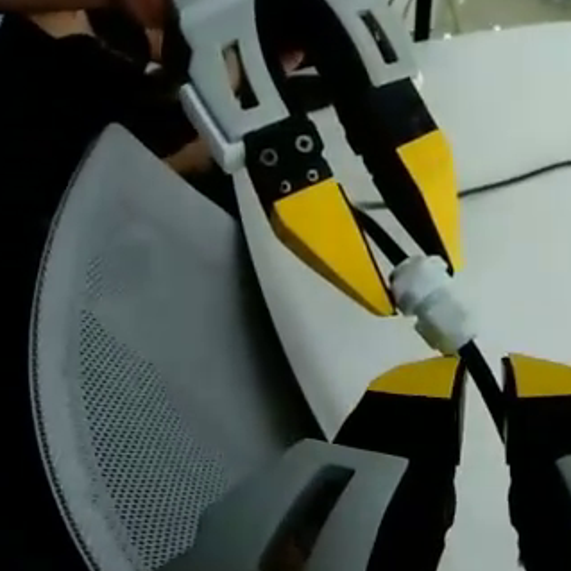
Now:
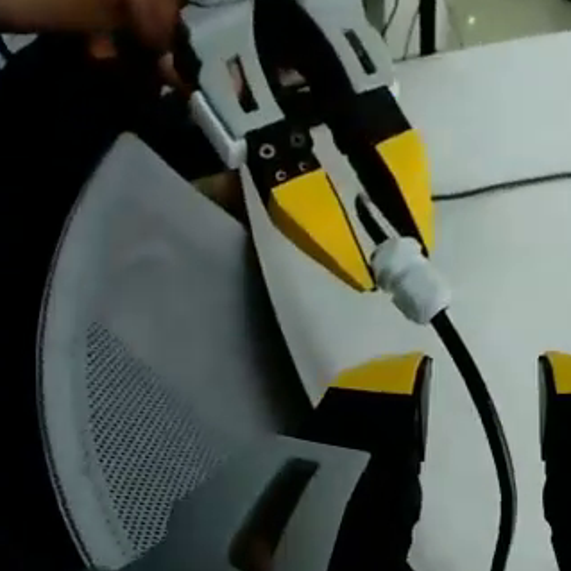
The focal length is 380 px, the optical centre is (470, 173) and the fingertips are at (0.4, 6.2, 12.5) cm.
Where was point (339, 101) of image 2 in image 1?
[353, 94]
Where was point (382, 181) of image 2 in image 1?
[403, 190]
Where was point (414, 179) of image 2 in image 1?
[439, 188]
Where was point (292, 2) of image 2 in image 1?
out of view
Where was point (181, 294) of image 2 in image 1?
[175, 297]
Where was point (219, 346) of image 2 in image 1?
[213, 344]
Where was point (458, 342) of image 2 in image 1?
[479, 360]
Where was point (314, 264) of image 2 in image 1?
[322, 281]
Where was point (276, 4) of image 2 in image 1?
out of view
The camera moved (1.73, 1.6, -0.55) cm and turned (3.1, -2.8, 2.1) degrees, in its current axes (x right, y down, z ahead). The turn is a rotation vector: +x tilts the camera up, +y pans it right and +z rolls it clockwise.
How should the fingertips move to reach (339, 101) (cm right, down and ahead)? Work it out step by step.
Match in image 1: (353, 94)
Lens distortion: too large to triangulate
Estimated depth ≈ 15.1 cm
Right of the camera ≈ -5.5 cm
Down from the camera ≈ -3.0 cm
Offset = (right, down, depth) - fingertips = (-5.5, -3.0, 15.1) - (0.4, 6.2, 12.5) = (-5.9, -9.2, 2.6) cm
Would the fingertips close on that exact spot? no
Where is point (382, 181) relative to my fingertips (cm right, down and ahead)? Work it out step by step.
Match in image 1: (403, 190)
Lens distortion: small
With the camera's turn undone = (403, 190) rotated by (-3.1, 2.8, -2.1) degrees = (423, 213)
Disparity in x = 423 - 382 = 41 px
Pixels from centre = 423 - 470 = -47 px
Depth = (focal length × move right - pixels from centre × move ahead) / disparity = (380 × 1.73 - (-47) × (-0.55)) / 41 = (657.4 - 25.85) / 41 = 631.55 / 41 = 15.4 cm
Right of the camera = (x - centre x) × depth / focal length = (382 - 470) × 15.4 / 380 = -3.6 cm
Down from the camera = (y - centre y) × depth / focal length = (181 - 173) × 15.4 / 380 = 0.3 cm
Offset = (right, down, depth) - fingertips = (-3.6, 0.3, 15.4) - (0.4, 6.2, 12.5) = (-4.0, -5.9, 2.9) cm
Would the fingertips close on that exact spot? no
